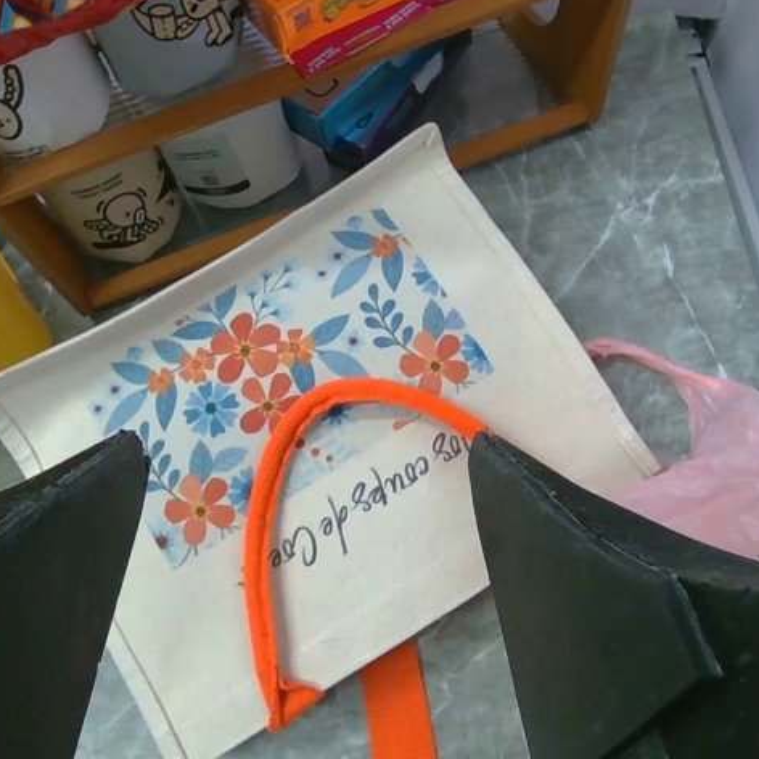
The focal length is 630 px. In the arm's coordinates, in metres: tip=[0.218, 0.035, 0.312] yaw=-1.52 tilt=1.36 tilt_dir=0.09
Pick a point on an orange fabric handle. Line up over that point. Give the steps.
Orange fabric handle: at (288, 698)
Spot straight below the gripper: (400, 596)
Error right in the picture ~ -0.066 m
Error up in the picture ~ -0.053 m
Picture right, in the arm's axes = (cos(yaw), sin(yaw)) = (cos(-1.52), sin(-1.52)) = (0.051, -0.999)
Picture up, in the arm's axes = (-sin(yaw), cos(yaw)) = (0.999, 0.051)
Move = error right * picture right + error up * picture up = -0.066 * (0.051, -0.999) + (-0.053) * (0.999, 0.051) = (-0.056, 0.063) m
Goal = tip + move = (0.218, 0.035) + (-0.056, 0.063) = (0.162, 0.098) m
Length of the move = sqrt((-0.056)**2 + 0.063**2) = 0.084 m
Lined up to begin with (within 0.02 m)? 0.084 >= 0.02, so no
